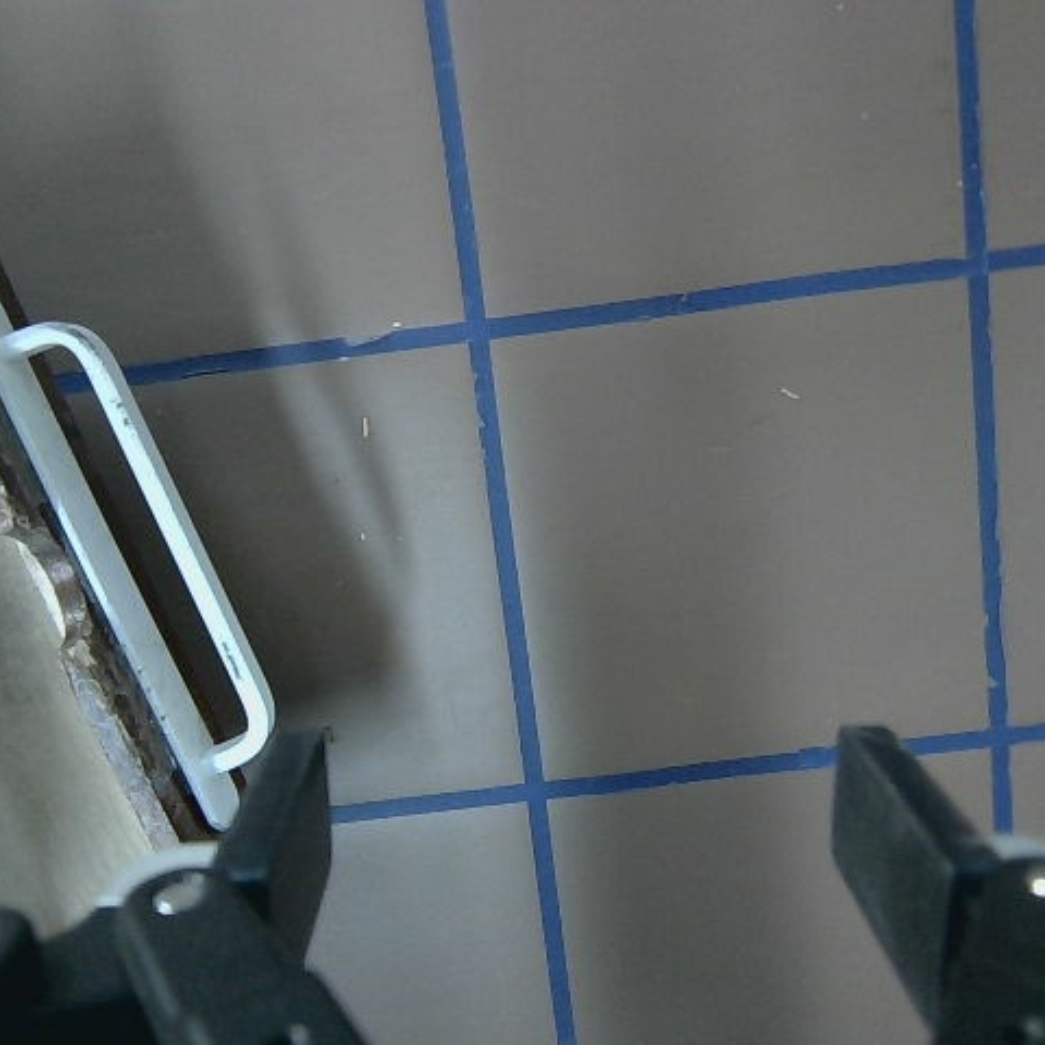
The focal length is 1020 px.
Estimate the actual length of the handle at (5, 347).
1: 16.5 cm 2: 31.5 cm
1
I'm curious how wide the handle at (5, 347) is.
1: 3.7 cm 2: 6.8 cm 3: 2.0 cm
1
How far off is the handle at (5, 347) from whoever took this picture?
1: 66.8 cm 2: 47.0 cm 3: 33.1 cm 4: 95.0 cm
3
